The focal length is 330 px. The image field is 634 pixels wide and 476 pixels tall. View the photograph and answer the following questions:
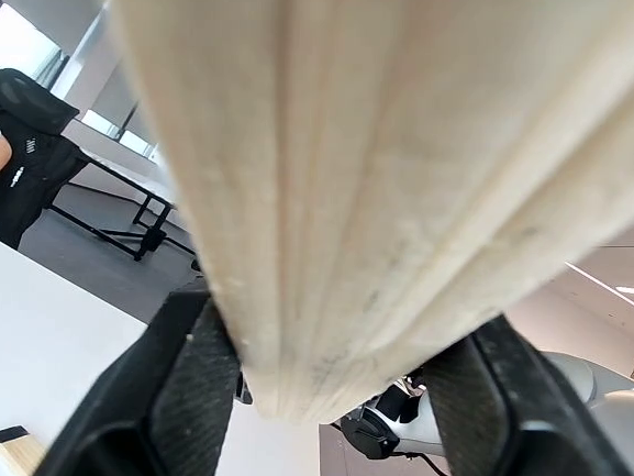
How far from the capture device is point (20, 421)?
318 mm

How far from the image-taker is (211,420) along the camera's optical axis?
0.213ft

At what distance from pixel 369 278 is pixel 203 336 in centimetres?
3.4

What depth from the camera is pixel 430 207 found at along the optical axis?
0.04 m

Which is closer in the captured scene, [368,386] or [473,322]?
[473,322]

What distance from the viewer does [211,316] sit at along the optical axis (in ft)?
0.21

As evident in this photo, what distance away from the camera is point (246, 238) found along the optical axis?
50mm

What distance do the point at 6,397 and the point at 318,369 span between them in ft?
1.42

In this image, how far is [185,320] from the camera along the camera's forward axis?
0.06m

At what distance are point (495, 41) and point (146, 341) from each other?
6.6 cm

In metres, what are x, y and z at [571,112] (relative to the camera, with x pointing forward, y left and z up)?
(0.036, -0.027, 0.013)

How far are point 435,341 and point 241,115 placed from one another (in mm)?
53

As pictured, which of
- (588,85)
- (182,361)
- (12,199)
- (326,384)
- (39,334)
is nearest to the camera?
(588,85)

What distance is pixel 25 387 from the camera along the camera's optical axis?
1.178 feet

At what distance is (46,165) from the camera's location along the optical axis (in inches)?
45.34

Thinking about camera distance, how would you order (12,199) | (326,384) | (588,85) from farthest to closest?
(12,199) → (326,384) → (588,85)

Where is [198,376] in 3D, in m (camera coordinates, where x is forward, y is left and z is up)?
(0.060, 0.022, -0.025)

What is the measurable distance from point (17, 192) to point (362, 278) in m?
1.43

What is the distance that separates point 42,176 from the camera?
45.10 inches

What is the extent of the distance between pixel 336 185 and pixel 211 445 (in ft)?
0.19

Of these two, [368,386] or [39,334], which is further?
[39,334]

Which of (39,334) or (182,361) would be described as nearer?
(182,361)

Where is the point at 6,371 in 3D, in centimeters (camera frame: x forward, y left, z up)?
(36.5, 34.6, -14.8)
